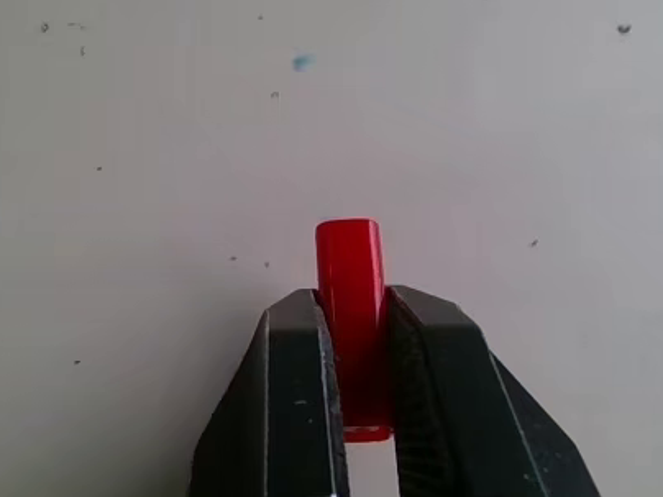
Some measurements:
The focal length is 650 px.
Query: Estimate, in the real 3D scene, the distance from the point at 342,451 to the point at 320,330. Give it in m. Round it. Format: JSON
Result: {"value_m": 0.02}
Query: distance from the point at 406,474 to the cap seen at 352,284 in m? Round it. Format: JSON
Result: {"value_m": 0.03}
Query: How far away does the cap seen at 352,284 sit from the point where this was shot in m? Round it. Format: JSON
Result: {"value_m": 0.09}
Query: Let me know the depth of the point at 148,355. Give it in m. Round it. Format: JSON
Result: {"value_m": 0.10}
